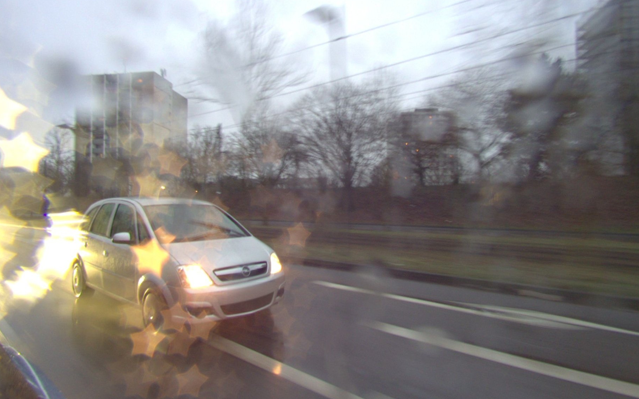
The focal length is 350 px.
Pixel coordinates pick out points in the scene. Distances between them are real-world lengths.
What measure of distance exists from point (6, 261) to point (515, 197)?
105 feet

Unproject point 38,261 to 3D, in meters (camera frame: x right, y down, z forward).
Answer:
(-7.39, 1.58, 9.11)

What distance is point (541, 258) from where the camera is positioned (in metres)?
8.11

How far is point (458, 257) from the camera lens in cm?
826

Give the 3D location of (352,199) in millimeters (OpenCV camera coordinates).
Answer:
(3366, -34, 36000)

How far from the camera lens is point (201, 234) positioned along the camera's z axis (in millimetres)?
5242

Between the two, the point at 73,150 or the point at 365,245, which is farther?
the point at 73,150

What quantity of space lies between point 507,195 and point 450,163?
7.02 meters

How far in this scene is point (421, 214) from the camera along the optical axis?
102ft

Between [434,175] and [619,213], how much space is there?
16087 millimetres

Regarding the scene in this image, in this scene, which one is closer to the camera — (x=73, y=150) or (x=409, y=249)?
(x=409, y=249)

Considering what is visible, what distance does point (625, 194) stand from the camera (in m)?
25.2

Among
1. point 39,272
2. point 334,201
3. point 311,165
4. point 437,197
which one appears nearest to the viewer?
point 39,272

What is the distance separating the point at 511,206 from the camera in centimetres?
2833

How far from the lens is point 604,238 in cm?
1411

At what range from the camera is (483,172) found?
28638 mm

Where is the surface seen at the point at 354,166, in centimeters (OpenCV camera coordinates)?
(425, -395, 4255)

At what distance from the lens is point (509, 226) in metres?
23.7

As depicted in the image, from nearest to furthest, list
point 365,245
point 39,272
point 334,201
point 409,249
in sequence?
1. point 39,272
2. point 409,249
3. point 365,245
4. point 334,201

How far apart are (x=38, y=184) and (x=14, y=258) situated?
59144 millimetres

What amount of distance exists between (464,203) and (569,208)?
7.62 metres

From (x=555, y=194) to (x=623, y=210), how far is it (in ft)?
16.0
